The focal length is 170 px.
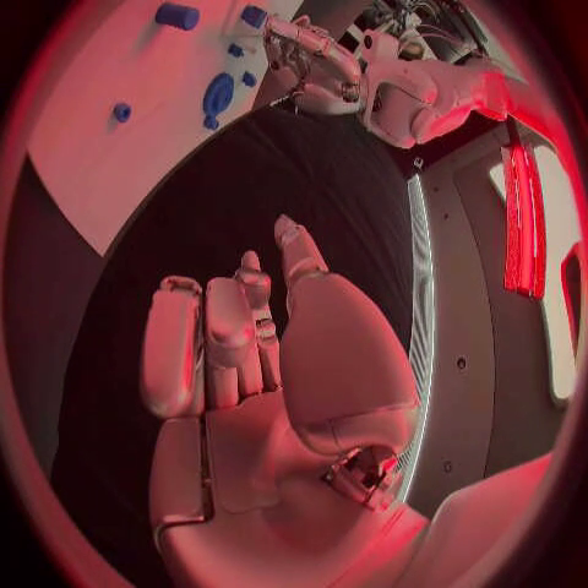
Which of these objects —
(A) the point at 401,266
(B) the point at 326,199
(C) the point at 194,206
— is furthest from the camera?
(A) the point at 401,266

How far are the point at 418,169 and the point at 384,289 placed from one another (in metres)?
2.252

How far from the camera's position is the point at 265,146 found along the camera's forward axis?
713mm

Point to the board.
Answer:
(112, 136)

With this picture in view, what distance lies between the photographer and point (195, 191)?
1.735ft

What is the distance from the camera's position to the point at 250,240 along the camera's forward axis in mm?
622

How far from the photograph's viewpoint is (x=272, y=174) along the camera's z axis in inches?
28.01

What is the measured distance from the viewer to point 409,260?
53.98 inches

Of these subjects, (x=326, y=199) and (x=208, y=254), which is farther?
(x=326, y=199)

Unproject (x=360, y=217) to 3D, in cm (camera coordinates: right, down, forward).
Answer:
(47.6, -41.2, 100.3)

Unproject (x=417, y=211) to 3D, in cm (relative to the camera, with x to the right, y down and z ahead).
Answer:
(164.8, -85.8, 165.3)

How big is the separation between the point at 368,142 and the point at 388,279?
126.8 cm

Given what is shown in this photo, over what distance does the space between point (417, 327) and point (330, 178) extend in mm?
1290

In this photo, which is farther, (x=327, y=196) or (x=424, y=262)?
(x=424, y=262)

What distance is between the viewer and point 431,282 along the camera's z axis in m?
1.367

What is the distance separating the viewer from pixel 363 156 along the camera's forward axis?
4.002 feet

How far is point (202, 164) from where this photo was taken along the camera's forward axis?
550mm

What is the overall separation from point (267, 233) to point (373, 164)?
135.8 centimetres
